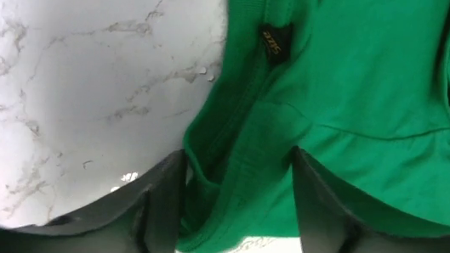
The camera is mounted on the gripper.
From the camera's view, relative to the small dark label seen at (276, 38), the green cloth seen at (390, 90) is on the right.
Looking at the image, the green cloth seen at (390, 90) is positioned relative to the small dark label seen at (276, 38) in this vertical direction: down.
